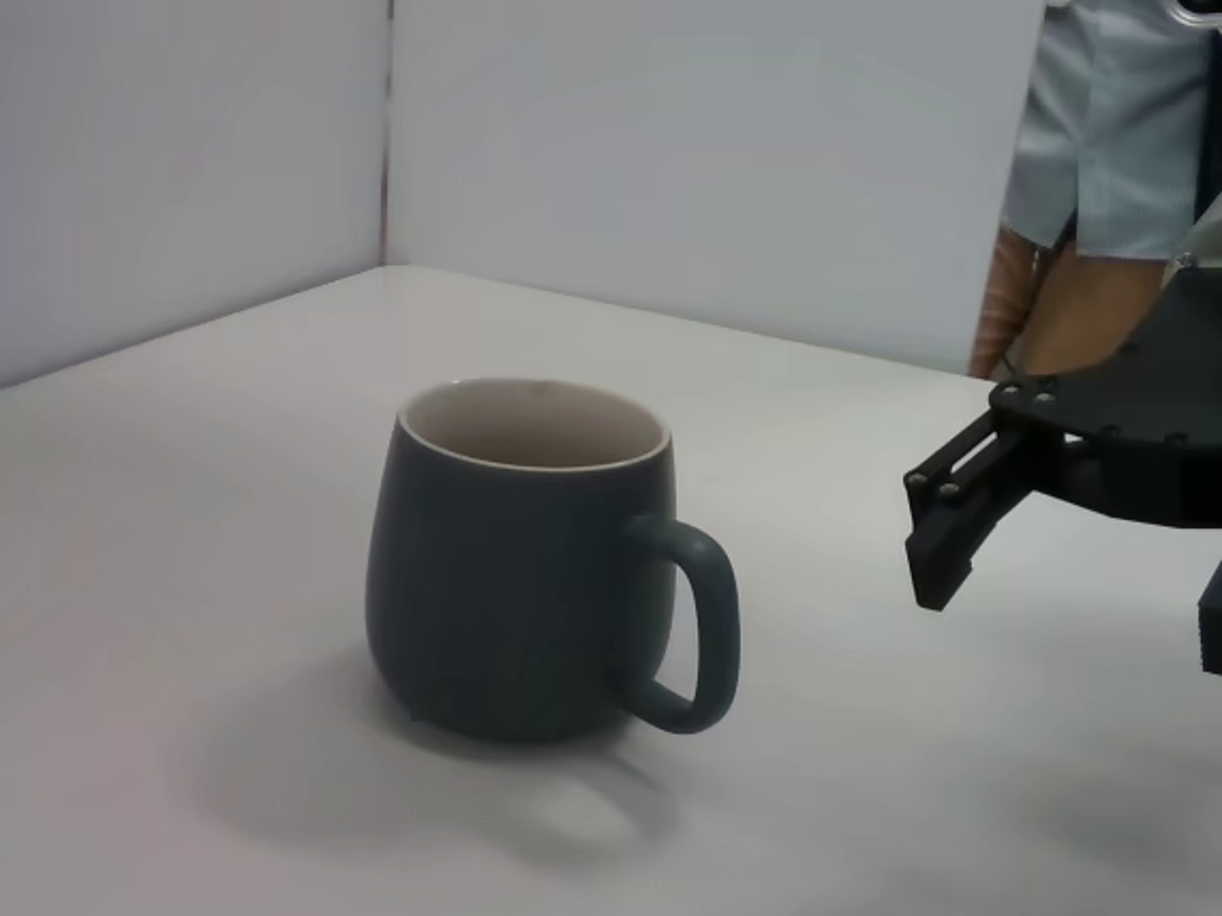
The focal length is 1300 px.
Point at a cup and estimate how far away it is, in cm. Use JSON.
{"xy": [529, 542], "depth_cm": 35.3}
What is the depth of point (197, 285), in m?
0.704
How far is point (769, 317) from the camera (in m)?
0.797
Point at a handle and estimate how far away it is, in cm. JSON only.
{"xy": [673, 540], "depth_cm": 35.2}
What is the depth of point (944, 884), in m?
0.341
